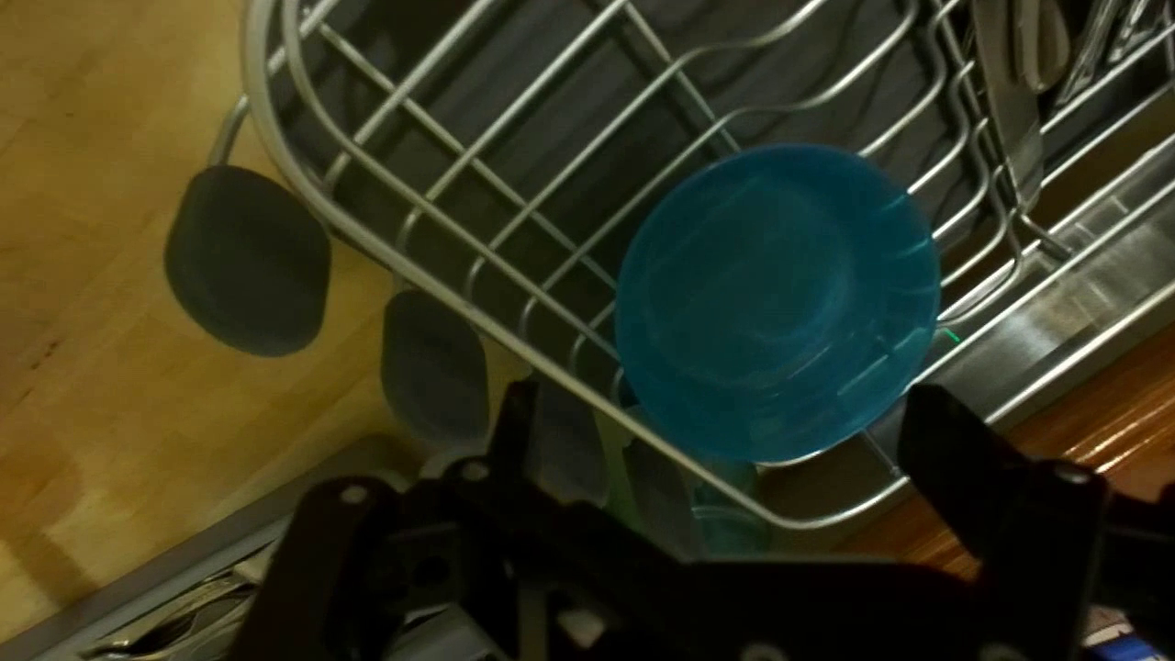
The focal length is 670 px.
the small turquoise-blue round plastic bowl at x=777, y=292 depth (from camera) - 29 centimetres
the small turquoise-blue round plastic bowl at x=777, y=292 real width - 12 centimetres
